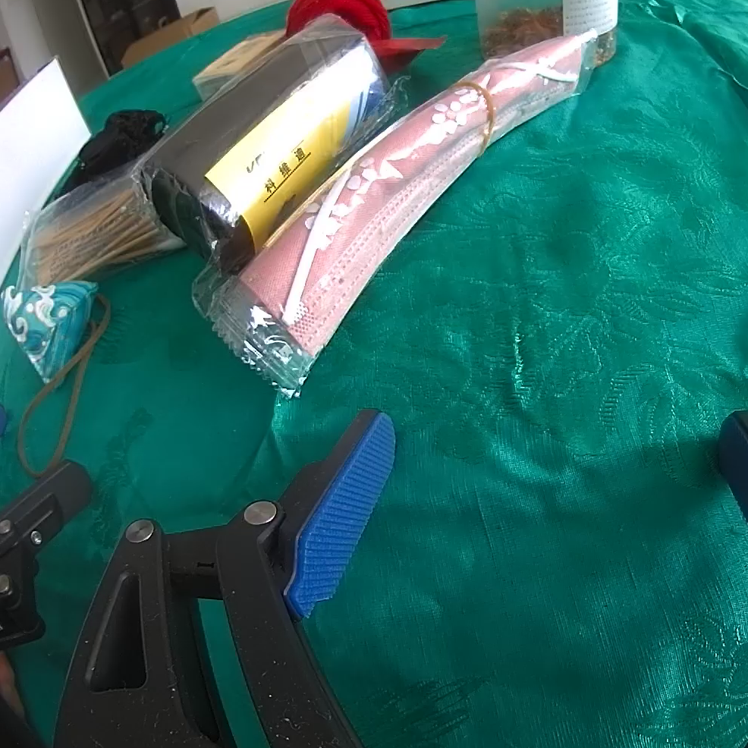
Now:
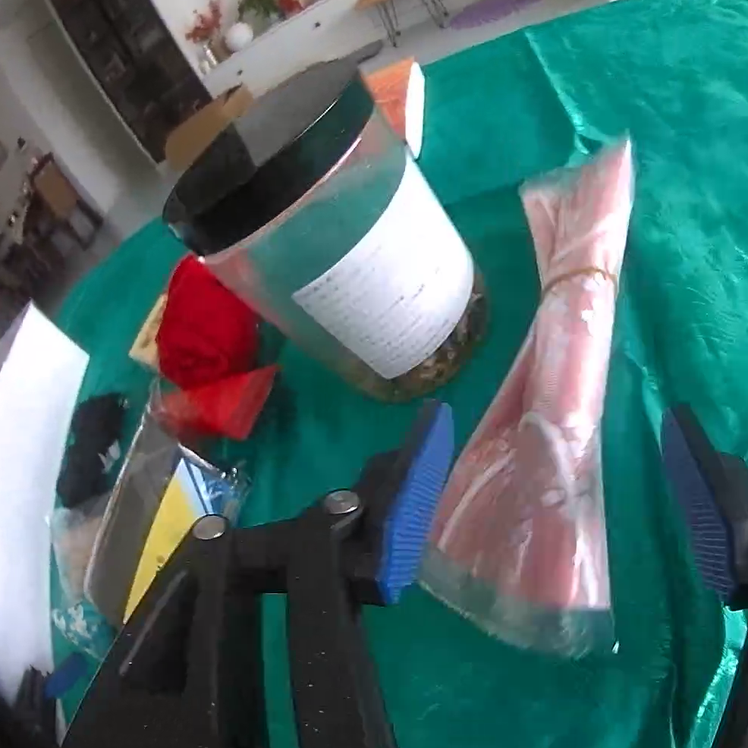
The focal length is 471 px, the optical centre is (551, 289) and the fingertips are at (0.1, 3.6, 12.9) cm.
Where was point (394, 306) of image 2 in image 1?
out of view
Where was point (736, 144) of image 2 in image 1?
out of view
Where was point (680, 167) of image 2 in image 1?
[722, 20]
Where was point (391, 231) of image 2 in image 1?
out of view
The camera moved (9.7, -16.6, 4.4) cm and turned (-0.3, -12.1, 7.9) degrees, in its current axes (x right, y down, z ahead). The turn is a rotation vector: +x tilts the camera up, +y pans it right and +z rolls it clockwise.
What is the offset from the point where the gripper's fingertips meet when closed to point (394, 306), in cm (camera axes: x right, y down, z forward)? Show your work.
Match in image 1: out of view, so can't triangulate
Depth by eye ~ 15.1 cm
Right of the camera ~ -5.3 cm
Down from the camera ~ 0.5 cm
From the fingertips = (right, down, depth) - fingertips = (-5.3, 0.5, 15.1) - (0.1, 3.6, 12.9) = (-5.4, -3.1, 2.2) cm
Between the fingers? no
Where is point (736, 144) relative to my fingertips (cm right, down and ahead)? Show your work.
Match in image 1: out of view, so can't triangulate
Depth by eye ~ 22.2 cm
Right of the camera ~ 9.6 cm
Down from the camera ~ -7.5 cm
From the fingertips = (right, down, depth) - fingertips = (9.6, -7.5, 22.2) - (0.1, 3.6, 12.9) = (9.5, -11.1, 9.3) cm
Between the fingers? no
